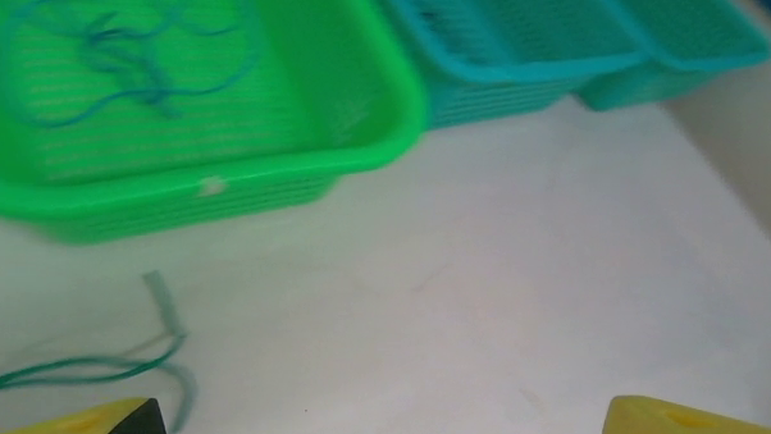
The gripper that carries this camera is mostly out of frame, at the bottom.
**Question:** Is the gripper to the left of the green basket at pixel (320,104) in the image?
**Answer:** nope

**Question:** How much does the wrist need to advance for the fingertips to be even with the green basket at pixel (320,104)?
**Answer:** 31.6 centimeters along the approach axis.

